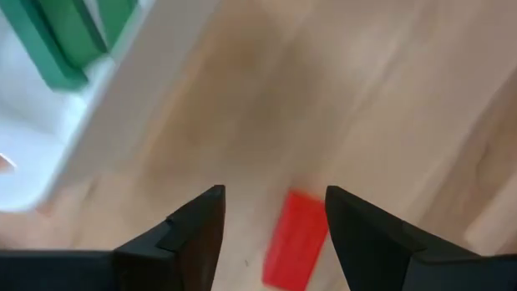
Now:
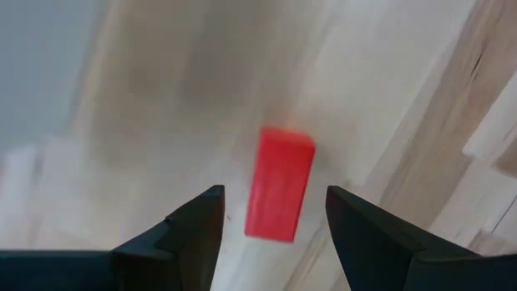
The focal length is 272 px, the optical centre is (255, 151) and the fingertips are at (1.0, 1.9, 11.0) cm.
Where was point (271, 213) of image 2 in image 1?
[287, 266]
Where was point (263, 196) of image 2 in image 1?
[282, 249]
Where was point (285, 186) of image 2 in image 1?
[305, 245]
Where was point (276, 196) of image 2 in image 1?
[296, 253]
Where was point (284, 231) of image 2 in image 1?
[297, 284]
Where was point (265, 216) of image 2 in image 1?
[281, 268]
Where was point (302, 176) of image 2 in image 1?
[319, 237]
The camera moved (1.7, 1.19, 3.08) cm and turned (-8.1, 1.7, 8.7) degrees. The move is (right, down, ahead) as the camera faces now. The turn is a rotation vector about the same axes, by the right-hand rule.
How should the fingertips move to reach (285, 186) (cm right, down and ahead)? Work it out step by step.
Same point in image 1: (305, 245)
Lens distortion: small
Without the rotation = (305, 245) rotated by (8.1, -1.7, -8.7) degrees = (305, 196)
Disparity in x = 305 − 285 = 20 px
Pixels from centre = 305 − 255 = 50 px
Depth = (focal length × move right − pixels from centre × move ahead) ÷ disparity = (272 × 1.7 − 50 × 3.08) ÷ 20 = (462.4 − 154) ÷ 20 = 308.4 ÷ 20 = 15.4 cm
Right of the camera = (x − centre x) × depth ÷ focal length = (285 − 255) × 15.4 ÷ 272 = 1.7 cm
Down from the camera = (y − centre y) × depth ÷ focal length = (186 − 151) × 15.4 ÷ 272 = 2.0 cm
From the fingertips = (right, down, depth) − fingertips = (1.7, 2.0, 15.4) − (1.0, 1.9, 11.0) = (0.7, 0.1, 4.4) cm
Would the fingertips close on that exact spot? no
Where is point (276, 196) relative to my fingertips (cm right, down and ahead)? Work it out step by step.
Same point in image 1: (296, 253)
Lens distortion: small
Without the rotation = (296, 253) rotated by (8.1, -1.7, -8.7) degrees = (298, 205)
Disparity in x = 298 − 276 = 22 px
Pixels from centre = 298 − 255 = 43 px
Depth = (focal length × move right − pixels from centre × move ahead) ÷ disparity = (272 × 1.7 − 43 × 3.08) ÷ 22 = (462.4 − 132.44) ÷ 22 = 329.96 ÷ 22 = 15.0 cm
Right of the camera = (x − centre x) × depth ÷ focal length = (276 − 255) × 15.0 ÷ 272 = 1.2 cm
Down from the camera = (y − centre y) × depth ÷ focal length = (196 − 151) × 15.0 ÷ 272 = 2.5 cm
From the fingertips = (right, down, depth) − fingertips = (1.2, 2.5, 15.0) − (1.0, 1.9, 11.0) = (0.2, 0.6, 4.0) cm
Would the fingertips close on that exact spot? no
